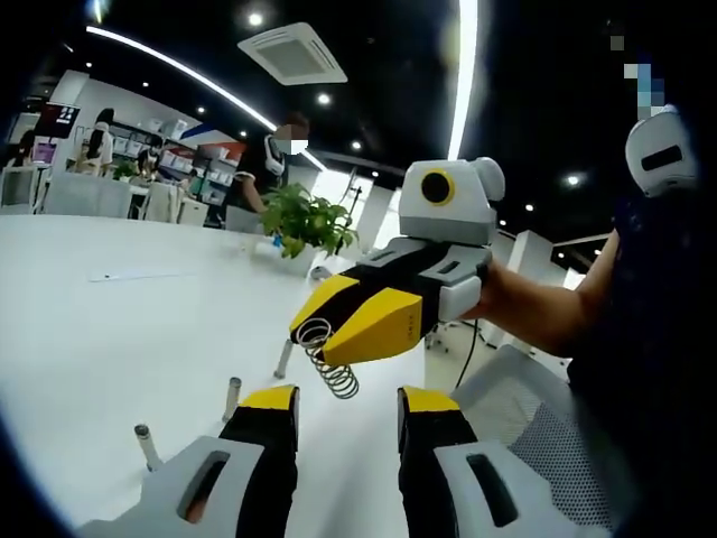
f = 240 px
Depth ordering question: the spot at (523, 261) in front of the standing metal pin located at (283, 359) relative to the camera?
no
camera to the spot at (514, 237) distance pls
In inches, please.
roughly 181.2 inches
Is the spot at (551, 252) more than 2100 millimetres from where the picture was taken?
yes
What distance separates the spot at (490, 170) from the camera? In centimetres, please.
roughly 15.4 centimetres
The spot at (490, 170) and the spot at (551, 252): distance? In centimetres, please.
roughly 524.7 centimetres
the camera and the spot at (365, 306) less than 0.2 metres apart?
yes
